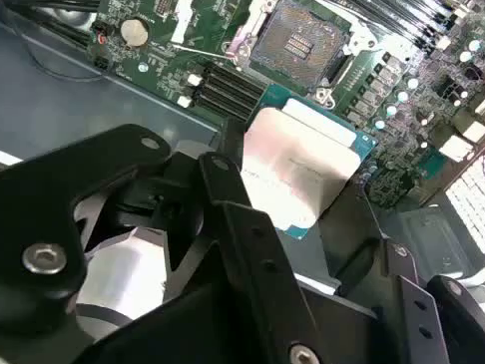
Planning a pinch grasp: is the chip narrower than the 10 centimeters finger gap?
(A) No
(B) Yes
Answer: (B) Yes
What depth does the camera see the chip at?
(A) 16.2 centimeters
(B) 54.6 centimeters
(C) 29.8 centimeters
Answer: (C) 29.8 centimeters
